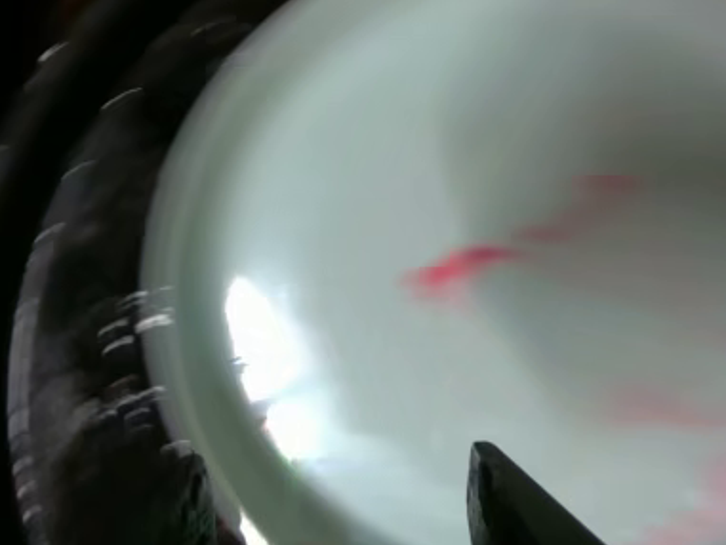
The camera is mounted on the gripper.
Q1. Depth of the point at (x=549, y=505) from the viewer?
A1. 2.9 inches.

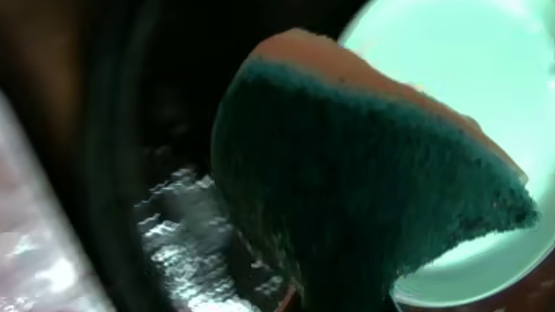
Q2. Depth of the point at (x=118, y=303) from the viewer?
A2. 7.8 inches.

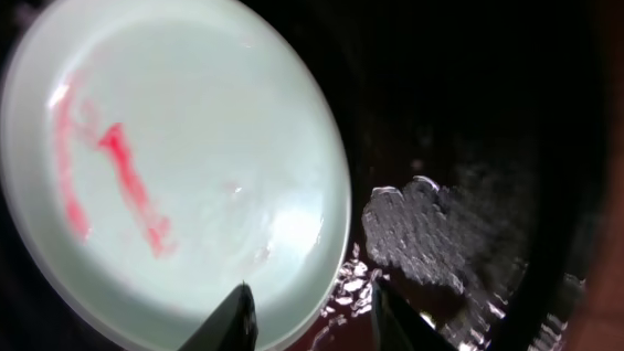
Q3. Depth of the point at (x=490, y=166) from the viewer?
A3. 5.6 inches.

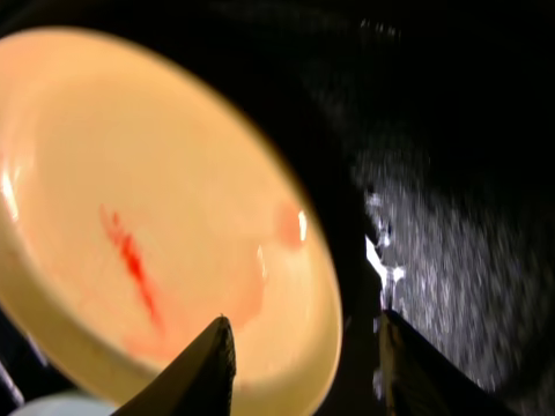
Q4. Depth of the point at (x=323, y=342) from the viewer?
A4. 5.6 inches.

